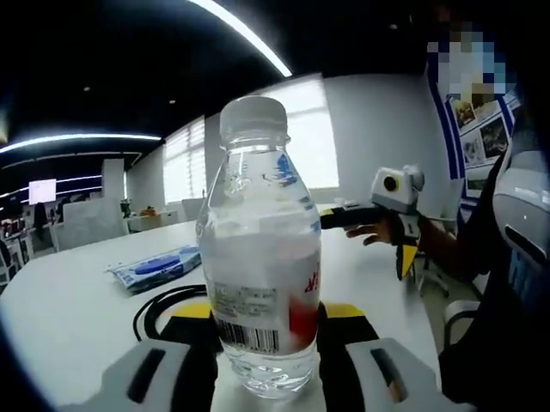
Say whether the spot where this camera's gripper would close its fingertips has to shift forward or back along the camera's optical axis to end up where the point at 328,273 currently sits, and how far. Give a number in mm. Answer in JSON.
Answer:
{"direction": "forward", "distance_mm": 153}

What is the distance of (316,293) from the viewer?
0.08m

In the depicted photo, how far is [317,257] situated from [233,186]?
4.7 centimetres

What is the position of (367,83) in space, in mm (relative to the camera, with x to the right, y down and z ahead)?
(1294, -1842, 1719)

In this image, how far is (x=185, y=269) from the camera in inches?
12.16

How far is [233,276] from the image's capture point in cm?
6.7

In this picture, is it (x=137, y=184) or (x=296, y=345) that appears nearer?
(x=296, y=345)

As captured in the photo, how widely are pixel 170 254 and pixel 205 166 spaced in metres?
3.16

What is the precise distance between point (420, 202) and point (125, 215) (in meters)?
4.61

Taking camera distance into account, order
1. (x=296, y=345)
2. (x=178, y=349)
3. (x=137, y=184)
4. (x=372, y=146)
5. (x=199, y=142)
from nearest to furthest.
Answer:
(x=178, y=349) → (x=296, y=345) → (x=372, y=146) → (x=199, y=142) → (x=137, y=184)

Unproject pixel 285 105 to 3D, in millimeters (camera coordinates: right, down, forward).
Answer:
(195, -1699, 2347)

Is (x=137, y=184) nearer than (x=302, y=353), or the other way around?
(x=302, y=353)

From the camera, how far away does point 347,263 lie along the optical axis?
0.30 m

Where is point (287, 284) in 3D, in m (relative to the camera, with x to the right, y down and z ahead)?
(0.006, 0.026, 0.067)

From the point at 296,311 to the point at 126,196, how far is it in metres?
7.16

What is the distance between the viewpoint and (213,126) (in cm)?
298.4

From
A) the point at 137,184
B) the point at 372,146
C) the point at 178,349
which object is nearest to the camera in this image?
the point at 178,349

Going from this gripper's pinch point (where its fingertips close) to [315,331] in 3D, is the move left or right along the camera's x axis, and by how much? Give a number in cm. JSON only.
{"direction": "right", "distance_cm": 2.5}

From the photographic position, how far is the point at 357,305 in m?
0.18

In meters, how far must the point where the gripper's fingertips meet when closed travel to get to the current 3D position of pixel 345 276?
0.18

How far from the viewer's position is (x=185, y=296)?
0.712 ft

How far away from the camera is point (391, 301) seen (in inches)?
6.64

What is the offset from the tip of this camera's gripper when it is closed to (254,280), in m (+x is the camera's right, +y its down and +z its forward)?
(-0.004, -0.027, -0.058)

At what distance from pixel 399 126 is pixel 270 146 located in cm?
251.4

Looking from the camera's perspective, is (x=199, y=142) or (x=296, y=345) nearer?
(x=296, y=345)

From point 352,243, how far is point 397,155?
6.793ft

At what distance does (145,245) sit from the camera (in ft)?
1.77
